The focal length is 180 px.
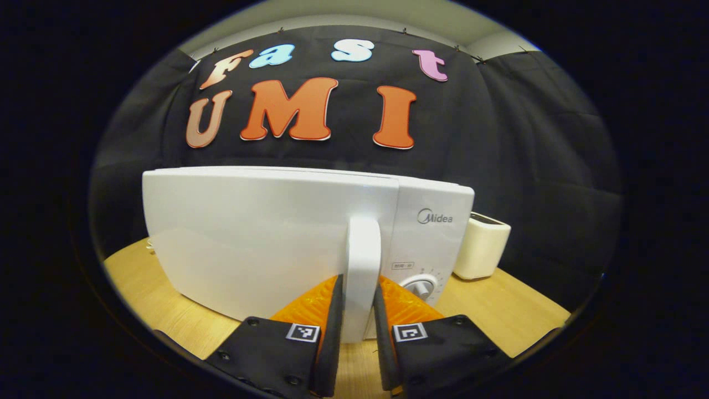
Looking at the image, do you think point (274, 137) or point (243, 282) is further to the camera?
point (274, 137)

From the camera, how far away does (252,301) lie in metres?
0.136

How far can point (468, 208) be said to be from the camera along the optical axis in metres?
0.135

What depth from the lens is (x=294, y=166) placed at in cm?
59.7

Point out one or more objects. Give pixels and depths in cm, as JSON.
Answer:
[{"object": "microwave door handle", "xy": [363, 266], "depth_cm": 10.3}]

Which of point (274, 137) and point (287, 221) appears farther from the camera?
point (274, 137)

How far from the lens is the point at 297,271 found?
13.0 cm

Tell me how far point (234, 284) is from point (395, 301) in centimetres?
15.4

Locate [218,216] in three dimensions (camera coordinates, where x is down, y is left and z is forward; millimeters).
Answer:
(15, 115, 119)

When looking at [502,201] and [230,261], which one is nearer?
[230,261]

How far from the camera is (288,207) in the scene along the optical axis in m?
0.122

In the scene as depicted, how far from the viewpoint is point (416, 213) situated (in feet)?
0.427

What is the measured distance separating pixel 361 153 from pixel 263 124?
0.403m

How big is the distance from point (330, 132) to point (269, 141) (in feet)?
0.768

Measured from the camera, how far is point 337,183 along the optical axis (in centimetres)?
12.3

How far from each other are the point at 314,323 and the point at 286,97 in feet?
2.457

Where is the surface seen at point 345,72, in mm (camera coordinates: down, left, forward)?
(-597, 30, 542)

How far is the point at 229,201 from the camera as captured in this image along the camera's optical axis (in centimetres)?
11.7
